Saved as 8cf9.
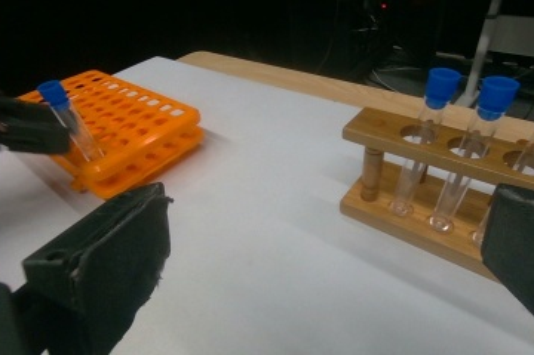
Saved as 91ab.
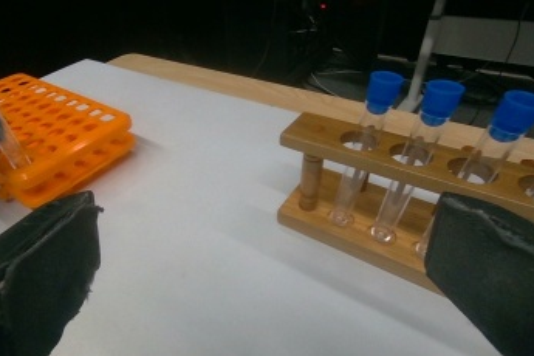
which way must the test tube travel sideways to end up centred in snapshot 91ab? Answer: left
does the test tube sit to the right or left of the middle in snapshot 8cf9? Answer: right
